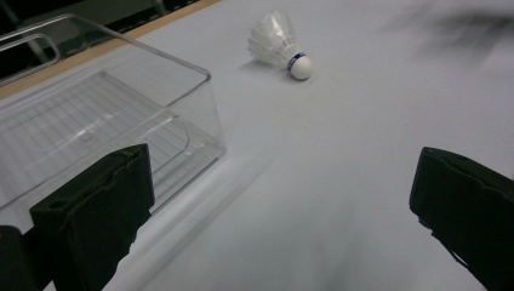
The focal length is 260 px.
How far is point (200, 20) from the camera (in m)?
0.459
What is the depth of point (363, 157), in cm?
22.2
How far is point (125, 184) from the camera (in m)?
0.074
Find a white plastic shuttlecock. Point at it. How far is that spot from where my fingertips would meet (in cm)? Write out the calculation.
Where the fingertips would meet: pixel (280, 150), depth ~ 11.2 cm
White plastic shuttlecock: pixel (273, 47), depth ~ 30.4 cm
Ahead = object depth - fingertip depth = 30.4 - 11.2 = 19.2 cm
Right of the fingertips ~ 0.9 cm
Down from the fingertips ~ -11.5 cm
Distance = sqrt(ahead**2 + right**2 + down**2) = sqrt(19.2**2 + 0.9**2 + (-11.5)**2) = 22.4 cm
